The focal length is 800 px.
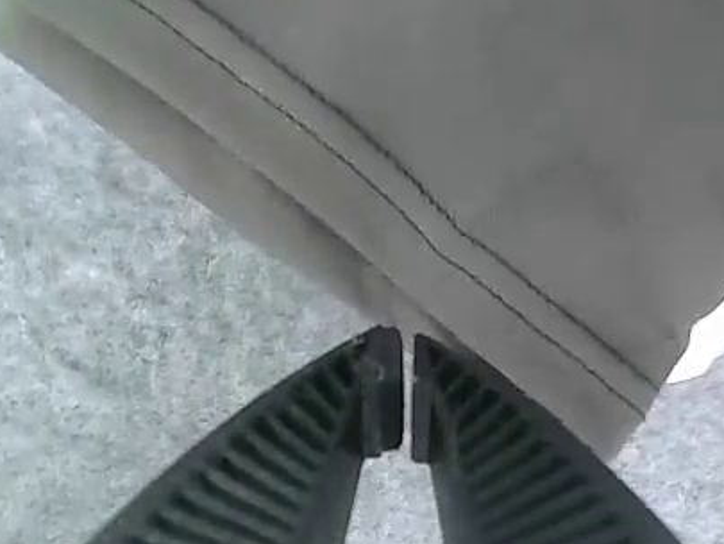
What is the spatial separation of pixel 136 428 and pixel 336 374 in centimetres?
15.2

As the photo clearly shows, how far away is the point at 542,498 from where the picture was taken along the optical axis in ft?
0.313

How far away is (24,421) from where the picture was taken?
10.08 inches

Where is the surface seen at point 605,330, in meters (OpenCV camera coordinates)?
(0.049, 0.012, 0.160)

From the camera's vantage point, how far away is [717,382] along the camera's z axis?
0.811 feet

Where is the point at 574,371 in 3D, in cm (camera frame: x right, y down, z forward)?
(4.3, 2.0, 16.1)

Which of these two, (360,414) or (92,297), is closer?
(360,414)

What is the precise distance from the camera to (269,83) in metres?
0.150

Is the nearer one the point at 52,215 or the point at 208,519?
the point at 208,519

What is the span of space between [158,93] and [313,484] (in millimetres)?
82

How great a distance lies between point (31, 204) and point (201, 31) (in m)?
0.105

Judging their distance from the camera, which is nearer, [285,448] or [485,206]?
[285,448]

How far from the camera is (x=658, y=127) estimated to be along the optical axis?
14.7 centimetres

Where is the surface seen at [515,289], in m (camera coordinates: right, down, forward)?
(0.031, 0.004, 0.160)

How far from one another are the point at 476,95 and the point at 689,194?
0.046 meters

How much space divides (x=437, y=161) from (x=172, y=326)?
0.386 feet

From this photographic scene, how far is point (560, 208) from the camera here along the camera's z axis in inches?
6.09

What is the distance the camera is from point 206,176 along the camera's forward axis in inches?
6.13

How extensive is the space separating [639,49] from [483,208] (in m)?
0.042

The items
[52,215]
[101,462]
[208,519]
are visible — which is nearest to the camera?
[208,519]

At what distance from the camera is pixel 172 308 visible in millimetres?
241

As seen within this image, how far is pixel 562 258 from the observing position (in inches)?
6.20

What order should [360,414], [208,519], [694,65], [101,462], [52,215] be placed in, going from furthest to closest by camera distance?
[101,462]
[52,215]
[694,65]
[360,414]
[208,519]
